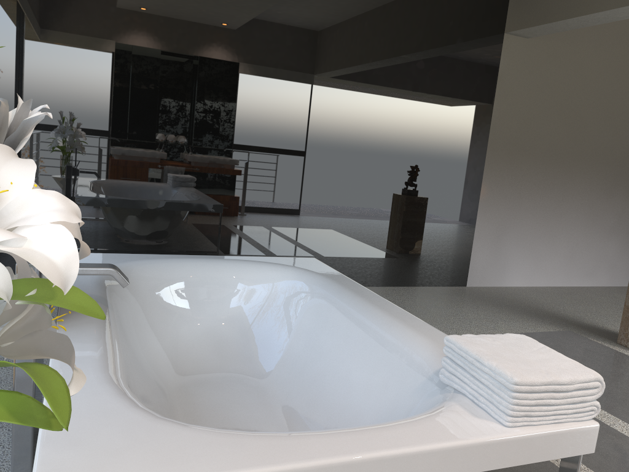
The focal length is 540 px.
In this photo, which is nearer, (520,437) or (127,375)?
(520,437)

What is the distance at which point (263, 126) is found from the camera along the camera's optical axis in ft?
13.6

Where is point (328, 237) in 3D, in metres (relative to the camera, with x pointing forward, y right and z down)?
(4.51, 0.12, 0.06)

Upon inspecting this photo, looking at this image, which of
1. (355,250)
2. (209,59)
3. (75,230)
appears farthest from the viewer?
(355,250)

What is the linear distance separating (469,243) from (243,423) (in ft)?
11.3

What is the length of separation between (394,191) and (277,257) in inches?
74.6

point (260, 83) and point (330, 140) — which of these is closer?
point (260, 83)

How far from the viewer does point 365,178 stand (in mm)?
4545

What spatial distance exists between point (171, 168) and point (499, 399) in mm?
3093

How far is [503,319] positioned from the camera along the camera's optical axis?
13.7ft

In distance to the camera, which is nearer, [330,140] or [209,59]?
[209,59]

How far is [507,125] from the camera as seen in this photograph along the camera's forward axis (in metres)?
5.00

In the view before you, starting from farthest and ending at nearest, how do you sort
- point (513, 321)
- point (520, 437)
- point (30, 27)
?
1. point (513, 321)
2. point (30, 27)
3. point (520, 437)

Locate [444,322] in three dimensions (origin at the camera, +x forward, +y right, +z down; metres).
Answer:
(3.92, 0.94, 0.66)

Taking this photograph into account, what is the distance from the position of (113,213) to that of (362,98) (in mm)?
2120

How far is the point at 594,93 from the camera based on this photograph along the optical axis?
210 inches

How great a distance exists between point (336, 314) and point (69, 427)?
143cm

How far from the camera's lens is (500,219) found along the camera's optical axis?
17.0 feet

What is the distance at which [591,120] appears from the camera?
5390 mm

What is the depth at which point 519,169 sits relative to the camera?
515cm

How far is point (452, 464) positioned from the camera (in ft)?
4.07

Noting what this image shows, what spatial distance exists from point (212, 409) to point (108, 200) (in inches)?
82.1

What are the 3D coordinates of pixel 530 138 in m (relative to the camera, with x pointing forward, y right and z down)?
(5.13, 2.03, -0.87)
